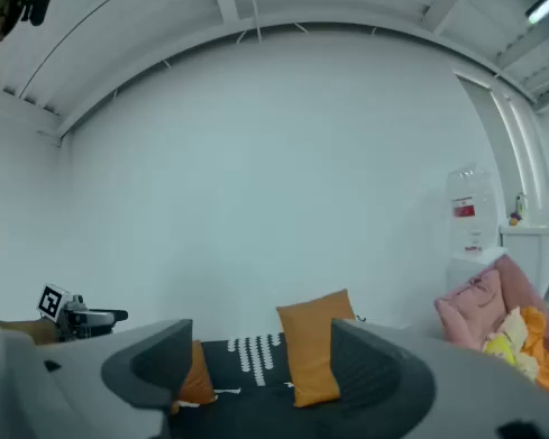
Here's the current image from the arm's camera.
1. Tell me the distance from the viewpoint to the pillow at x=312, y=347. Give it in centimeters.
~64.8 centimeters
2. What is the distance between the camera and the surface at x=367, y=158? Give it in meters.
~0.892 meters
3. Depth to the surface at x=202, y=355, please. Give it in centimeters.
~71.8 centimeters
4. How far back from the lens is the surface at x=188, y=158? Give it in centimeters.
~92.4 centimeters
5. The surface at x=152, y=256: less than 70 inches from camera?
yes
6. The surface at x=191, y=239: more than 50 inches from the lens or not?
no
